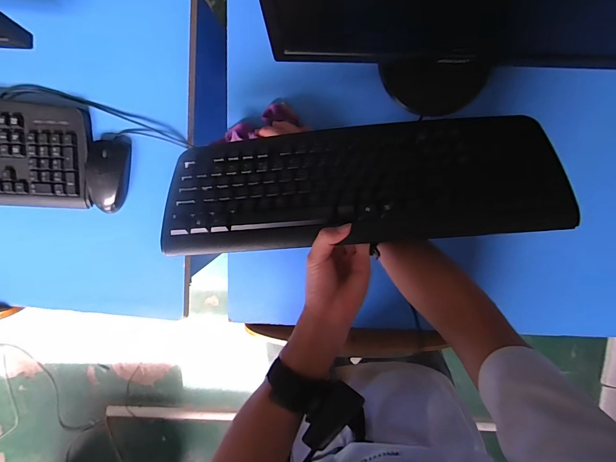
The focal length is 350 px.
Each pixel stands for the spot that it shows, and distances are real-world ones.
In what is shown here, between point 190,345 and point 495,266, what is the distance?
1201 millimetres

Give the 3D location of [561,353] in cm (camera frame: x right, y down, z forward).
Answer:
(103.6, 50.1, 144.2)

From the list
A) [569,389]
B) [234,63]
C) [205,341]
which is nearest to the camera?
[569,389]

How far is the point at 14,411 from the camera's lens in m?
1.575

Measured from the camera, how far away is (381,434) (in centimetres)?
45.2

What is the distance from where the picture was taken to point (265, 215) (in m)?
0.398

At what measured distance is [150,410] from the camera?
155.3 cm

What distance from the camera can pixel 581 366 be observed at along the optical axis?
1.448 m

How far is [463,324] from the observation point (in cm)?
36.7

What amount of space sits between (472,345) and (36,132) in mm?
669

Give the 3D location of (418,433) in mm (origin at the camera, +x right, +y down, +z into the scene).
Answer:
(142, 261, 455)

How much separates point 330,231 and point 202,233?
0.480 ft

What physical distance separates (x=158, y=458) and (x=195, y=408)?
0.302 m

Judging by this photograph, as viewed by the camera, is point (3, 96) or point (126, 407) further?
point (126, 407)

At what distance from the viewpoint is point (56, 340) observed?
1521 mm

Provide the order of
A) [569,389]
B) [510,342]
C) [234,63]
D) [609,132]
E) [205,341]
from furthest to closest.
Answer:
[205,341] → [609,132] → [234,63] → [510,342] → [569,389]

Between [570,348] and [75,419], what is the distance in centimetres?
215.0

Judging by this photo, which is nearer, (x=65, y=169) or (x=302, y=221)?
(x=302, y=221)

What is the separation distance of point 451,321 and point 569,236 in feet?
1.926

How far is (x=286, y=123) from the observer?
1.740ft

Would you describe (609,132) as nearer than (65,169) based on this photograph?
No

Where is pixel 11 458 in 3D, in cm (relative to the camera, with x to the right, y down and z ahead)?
(-137.7, 105.7, 164.1)

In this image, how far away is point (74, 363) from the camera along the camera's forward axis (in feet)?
4.923
